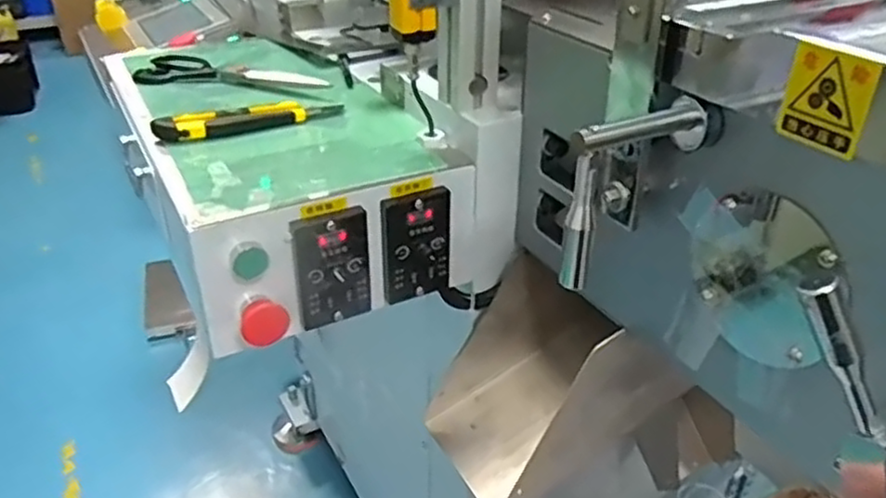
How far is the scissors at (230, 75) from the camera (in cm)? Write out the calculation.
Edges: (131, 75), (330, 83)
Real size across the view ≈ 22.3 cm
Apparent size = √((330 - 131)² + (83 - 75)²) = 199 px
Focal length ≈ 710 px
Distance = focal length × real size / apparent size = 710 × 22.3 / 199 = 79.6 cm
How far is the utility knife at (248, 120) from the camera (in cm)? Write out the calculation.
Edges: (151, 132), (344, 107)
Real size across the view ≈ 18.7 cm
Apparent size = √((344 - 151)² + (132 - 107)²) = 195 px
Distance = focal length × real size / apparent size = 710 × 18.7 / 195 = 68.1 cm
